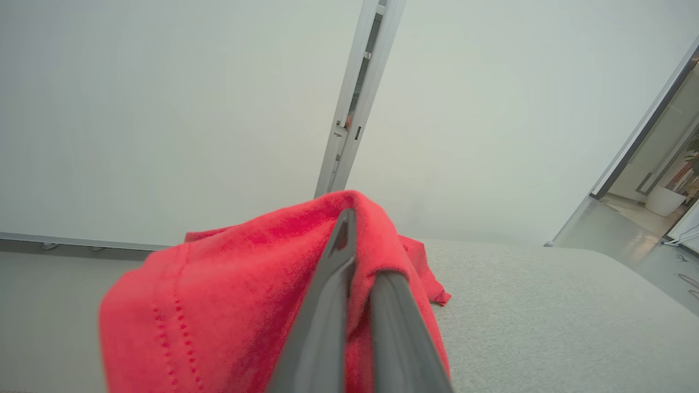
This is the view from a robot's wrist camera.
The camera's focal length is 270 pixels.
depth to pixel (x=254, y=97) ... 576 mm.
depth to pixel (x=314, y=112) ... 624 mm.
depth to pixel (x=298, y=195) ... 724 mm.
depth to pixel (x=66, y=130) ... 516 mm.
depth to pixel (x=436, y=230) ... 914 mm.
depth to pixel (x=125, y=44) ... 470 mm.
